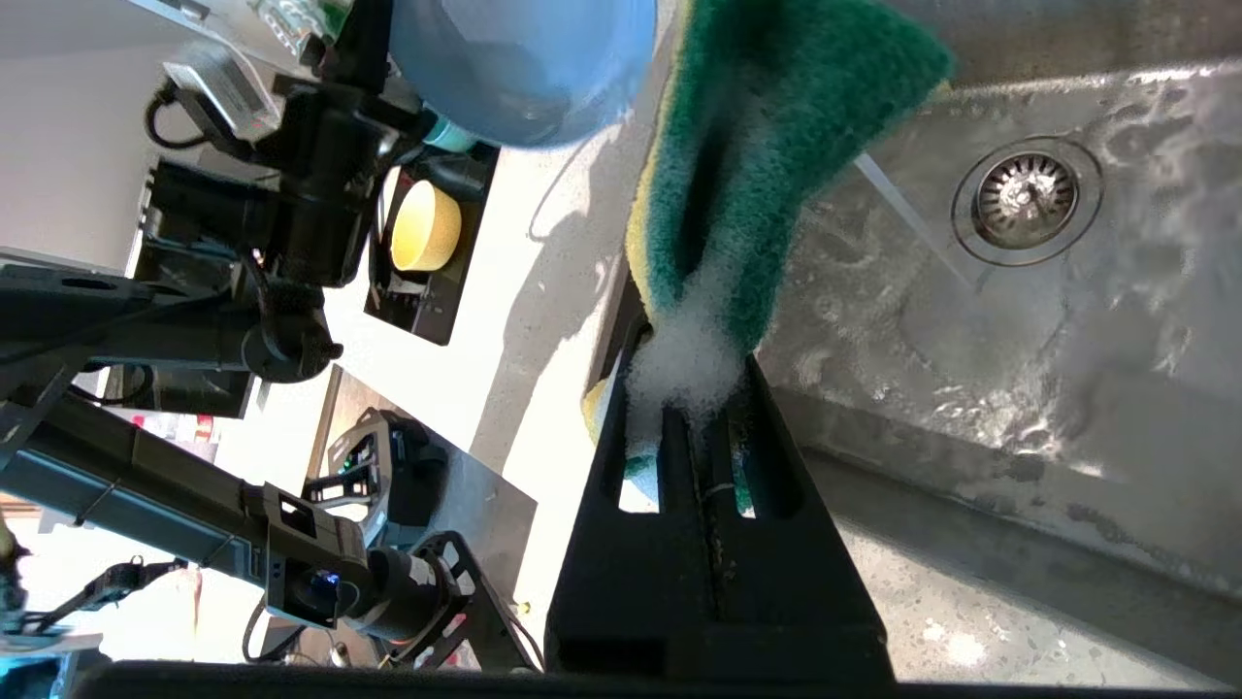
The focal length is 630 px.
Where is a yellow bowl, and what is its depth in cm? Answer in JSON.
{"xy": [429, 215], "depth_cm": 82.6}
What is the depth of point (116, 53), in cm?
134.8
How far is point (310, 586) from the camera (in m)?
0.60
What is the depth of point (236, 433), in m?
1.50
